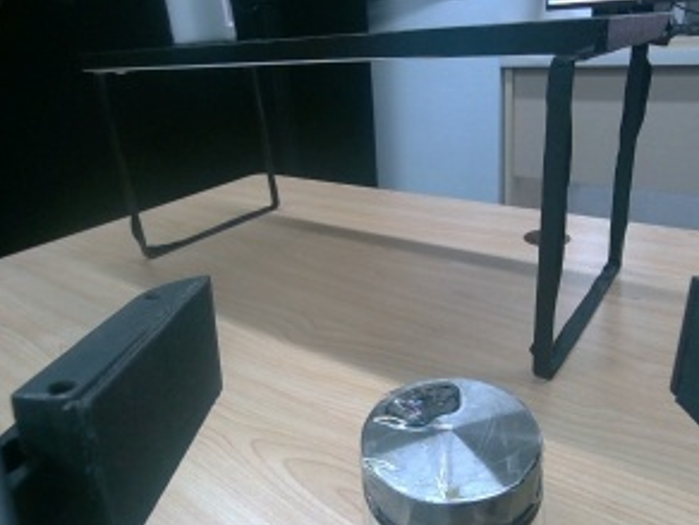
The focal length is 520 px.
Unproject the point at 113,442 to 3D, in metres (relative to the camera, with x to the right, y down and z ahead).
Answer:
(-0.030, 0.023, 0.069)

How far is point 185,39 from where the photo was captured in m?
0.559

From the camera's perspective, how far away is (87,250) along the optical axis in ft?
2.608

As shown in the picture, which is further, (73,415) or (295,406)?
(295,406)

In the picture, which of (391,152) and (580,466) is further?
(391,152)

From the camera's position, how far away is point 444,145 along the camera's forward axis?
2124 mm

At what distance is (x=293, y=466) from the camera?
0.345 m

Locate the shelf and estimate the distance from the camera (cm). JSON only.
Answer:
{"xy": [372, 39], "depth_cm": 35.7}

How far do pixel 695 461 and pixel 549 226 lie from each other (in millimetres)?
175

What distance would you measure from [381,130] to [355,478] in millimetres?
2126

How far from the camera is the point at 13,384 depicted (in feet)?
1.536

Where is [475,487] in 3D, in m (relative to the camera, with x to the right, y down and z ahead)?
(0.039, 0.069, 0.155)

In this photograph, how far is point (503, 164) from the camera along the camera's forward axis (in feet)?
6.432

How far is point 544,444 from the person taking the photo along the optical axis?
0.337 metres

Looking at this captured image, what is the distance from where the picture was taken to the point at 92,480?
2.61 inches

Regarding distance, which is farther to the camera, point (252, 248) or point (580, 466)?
point (252, 248)

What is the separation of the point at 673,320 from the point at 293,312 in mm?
372

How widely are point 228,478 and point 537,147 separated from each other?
5.908 feet
